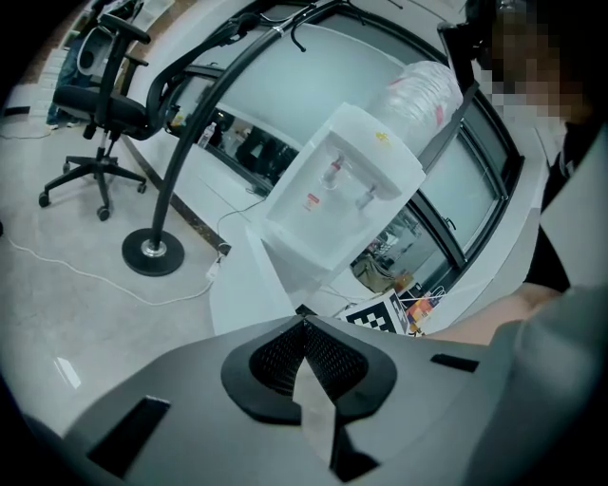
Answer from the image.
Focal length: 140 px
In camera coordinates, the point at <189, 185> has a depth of 72.8 cm.
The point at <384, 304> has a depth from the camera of 15.2 cm.
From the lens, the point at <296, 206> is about 40.3 cm away.
